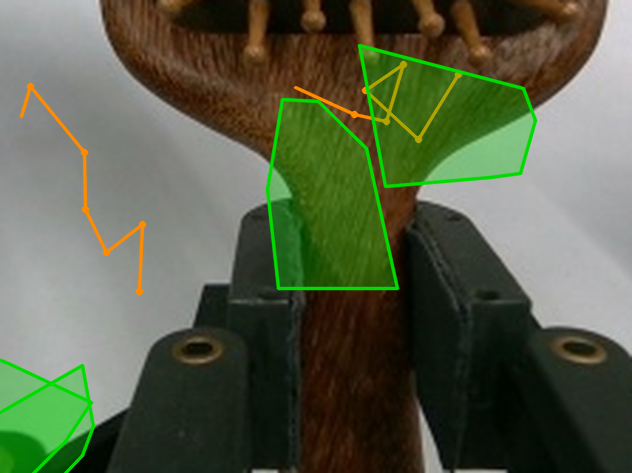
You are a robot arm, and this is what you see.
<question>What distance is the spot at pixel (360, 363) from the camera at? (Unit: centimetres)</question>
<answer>8.6 cm.</answer>
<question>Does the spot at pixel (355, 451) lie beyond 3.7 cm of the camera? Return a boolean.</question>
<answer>True</answer>
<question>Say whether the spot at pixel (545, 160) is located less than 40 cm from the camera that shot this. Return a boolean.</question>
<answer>True</answer>
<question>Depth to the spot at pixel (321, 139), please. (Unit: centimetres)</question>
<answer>8.8 cm.</answer>
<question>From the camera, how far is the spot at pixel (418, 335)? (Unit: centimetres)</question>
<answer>8.6 cm.</answer>
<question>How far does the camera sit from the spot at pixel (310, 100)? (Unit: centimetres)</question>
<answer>8.8 cm.</answer>
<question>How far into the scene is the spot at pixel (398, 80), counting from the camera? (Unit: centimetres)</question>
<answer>8.8 cm.</answer>
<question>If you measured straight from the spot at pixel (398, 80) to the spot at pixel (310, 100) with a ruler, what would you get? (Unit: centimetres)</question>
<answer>1.3 cm.</answer>
